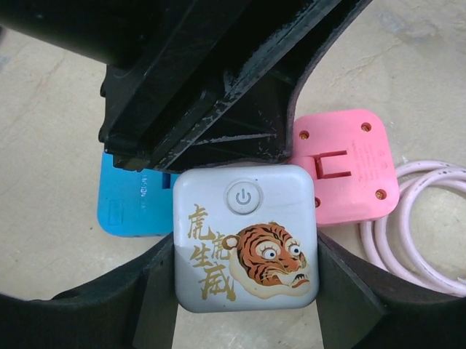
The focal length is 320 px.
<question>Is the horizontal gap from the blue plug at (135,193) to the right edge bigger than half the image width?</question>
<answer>Yes</answer>
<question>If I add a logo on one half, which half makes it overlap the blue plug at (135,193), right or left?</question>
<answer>Left</answer>
